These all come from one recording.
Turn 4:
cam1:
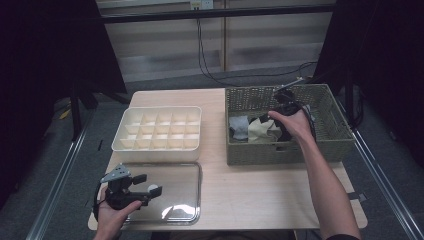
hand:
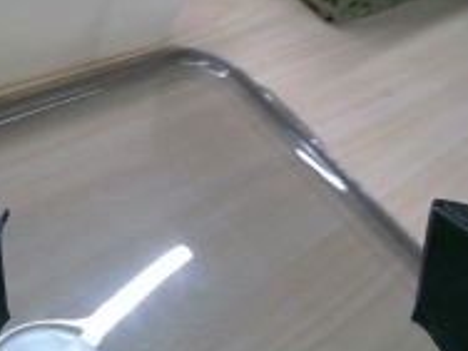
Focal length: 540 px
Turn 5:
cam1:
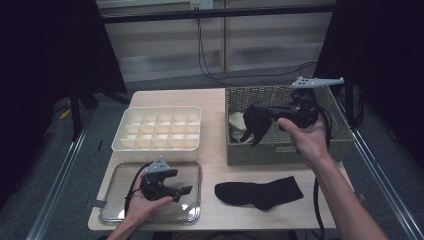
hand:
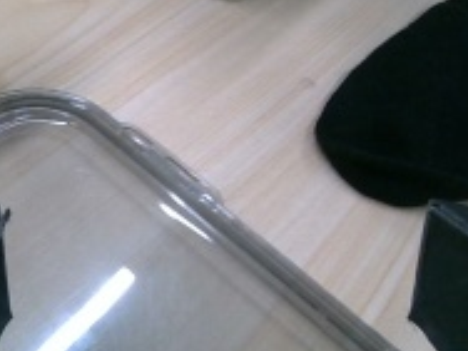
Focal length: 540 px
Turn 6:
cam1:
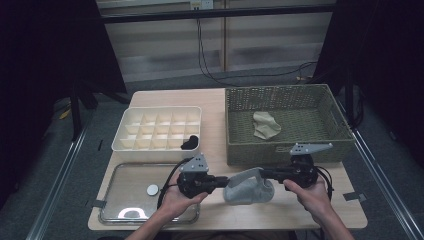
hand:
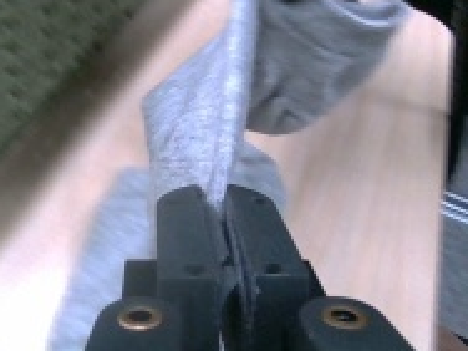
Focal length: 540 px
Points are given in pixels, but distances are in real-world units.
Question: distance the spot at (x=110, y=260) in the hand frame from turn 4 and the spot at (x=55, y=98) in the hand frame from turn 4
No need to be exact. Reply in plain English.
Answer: Straight-line distance, the spot at (x=110, y=260) in the hand frame from turn 4 to the spot at (x=55, y=98) in the hand frame from turn 4: 0.07 meters.

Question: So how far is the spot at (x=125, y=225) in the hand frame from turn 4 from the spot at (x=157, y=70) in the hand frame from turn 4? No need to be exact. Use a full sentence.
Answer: In the real scene, the spot at (x=125, y=225) in the hand frame from turn 4 and the spot at (x=157, y=70) in the hand frame from turn 4 are separated by 0.08 meters, point to point.

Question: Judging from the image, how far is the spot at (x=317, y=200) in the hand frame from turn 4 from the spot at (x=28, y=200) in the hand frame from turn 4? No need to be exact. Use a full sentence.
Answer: The distance from the spot at (x=317, y=200) in the hand frame from turn 4 to the spot at (x=28, y=200) in the hand frame from turn 4 is 0.11 meters.

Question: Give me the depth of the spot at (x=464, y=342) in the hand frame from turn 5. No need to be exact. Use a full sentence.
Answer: The range from the camera to the spot at (x=464, y=342) in the hand frame from turn 5 is 0.09 meters.

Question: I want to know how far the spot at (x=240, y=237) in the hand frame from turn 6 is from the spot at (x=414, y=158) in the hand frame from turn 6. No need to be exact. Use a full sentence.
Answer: The straight-line distance between the spot at (x=240, y=237) in the hand frame from turn 6 and the spot at (x=414, y=158) in the hand frame from turn 6 is 0.24 meters.

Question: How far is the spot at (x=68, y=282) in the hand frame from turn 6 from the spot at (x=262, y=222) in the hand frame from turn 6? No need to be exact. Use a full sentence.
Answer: The Euclidean distance from the spot at (x=68, y=282) in the hand frame from turn 6 to the spot at (x=262, y=222) in the hand frame from turn 6 measures 0.13 meters.

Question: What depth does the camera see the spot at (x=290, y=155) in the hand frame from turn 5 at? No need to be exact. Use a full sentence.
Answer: The spot at (x=290, y=155) in the hand frame from turn 5 is at a depth of 0.20 meters.

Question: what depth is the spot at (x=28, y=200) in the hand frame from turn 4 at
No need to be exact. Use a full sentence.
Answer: The camera sees the spot at (x=28, y=200) in the hand frame from turn 4 at a depth of 0.17 meters.

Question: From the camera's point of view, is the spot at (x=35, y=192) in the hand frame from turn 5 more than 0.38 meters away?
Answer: no

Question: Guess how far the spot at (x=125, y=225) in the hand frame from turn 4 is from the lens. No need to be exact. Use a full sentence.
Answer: By my estimate, the spot at (x=125, y=225) in the hand frame from turn 4 is 0.18 meters from the camera.

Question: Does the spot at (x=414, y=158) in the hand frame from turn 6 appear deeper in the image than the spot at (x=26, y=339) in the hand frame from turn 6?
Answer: yes

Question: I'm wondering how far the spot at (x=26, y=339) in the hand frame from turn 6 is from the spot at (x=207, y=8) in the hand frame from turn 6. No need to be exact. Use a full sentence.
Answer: Between the spot at (x=207, y=8) in the hand frame from turn 6 and the spot at (x=26, y=339) in the hand frame from turn 6, the distance is 0.26 meters.

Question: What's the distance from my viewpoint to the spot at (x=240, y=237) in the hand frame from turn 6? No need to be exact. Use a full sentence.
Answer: The camera sees the spot at (x=240, y=237) in the hand frame from turn 6 at a depth of 0.09 meters.

